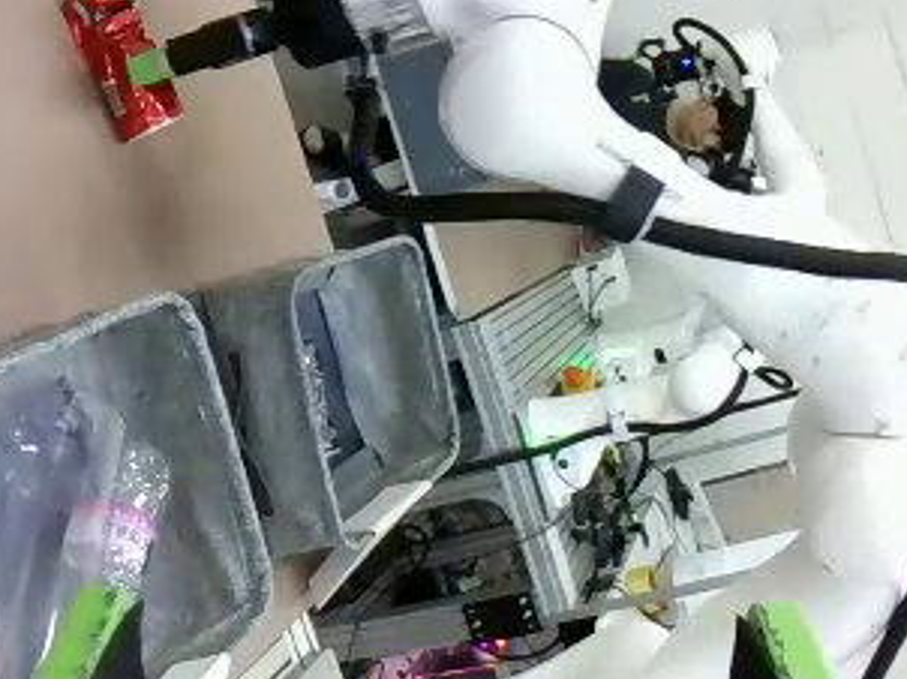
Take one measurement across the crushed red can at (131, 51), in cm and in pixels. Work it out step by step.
Real size: about 5.6 cm
Edge pixels: (89, 70), (155, 42)
Apparent size = sqrt((155 - 89)^2 + (70 - 42)^2) = 72 px
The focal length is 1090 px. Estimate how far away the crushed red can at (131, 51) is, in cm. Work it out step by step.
Distance = focal length * real size / apparent size = 1090 * 5.6 / 72 = 84.8 cm
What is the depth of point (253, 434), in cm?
82.1
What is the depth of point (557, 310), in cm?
250.3
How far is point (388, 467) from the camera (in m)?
1.06
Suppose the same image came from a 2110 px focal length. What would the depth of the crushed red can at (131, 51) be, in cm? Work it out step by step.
Distance = focal length * real size / apparent size = 2110 * 5.6 / 72 = 164.1 cm
